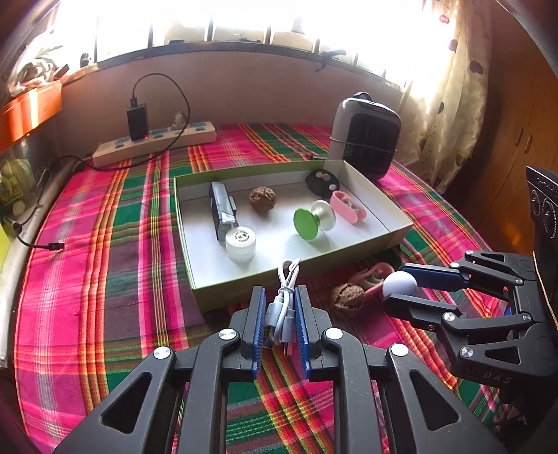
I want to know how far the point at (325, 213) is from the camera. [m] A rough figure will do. 0.21 meters
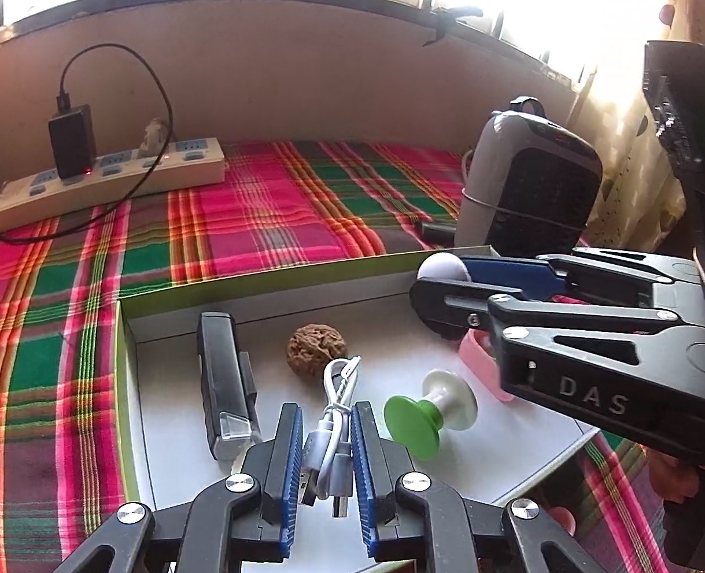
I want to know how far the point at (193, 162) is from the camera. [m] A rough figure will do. 0.30 meters
